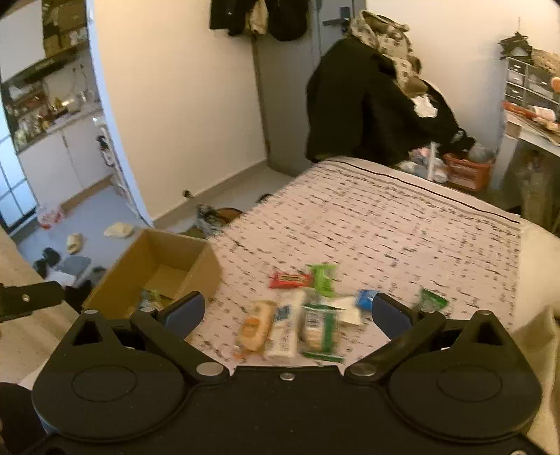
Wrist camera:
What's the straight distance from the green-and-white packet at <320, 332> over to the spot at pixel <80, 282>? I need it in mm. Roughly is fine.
about 1366 mm
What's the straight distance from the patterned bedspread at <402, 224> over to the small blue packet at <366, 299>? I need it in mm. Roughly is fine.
about 219 mm
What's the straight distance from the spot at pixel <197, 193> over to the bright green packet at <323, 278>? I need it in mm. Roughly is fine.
about 1260 mm
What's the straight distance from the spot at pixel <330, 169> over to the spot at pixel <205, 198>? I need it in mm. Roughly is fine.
about 1011 mm
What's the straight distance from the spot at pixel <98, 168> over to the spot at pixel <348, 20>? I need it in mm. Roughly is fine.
about 2240 mm
